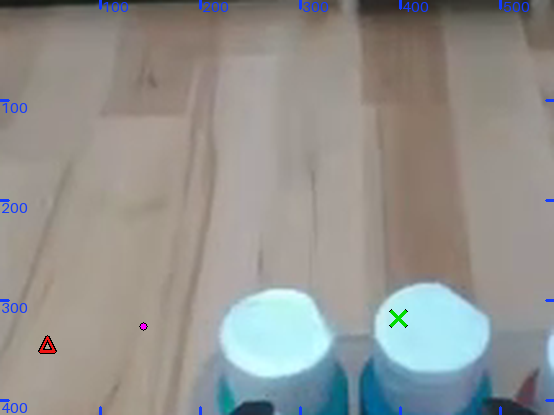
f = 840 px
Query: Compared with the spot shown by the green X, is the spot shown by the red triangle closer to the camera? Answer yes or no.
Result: no
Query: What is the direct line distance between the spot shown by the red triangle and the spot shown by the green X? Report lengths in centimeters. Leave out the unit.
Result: 17.9
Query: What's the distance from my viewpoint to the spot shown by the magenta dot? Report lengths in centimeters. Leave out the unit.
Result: 33.0
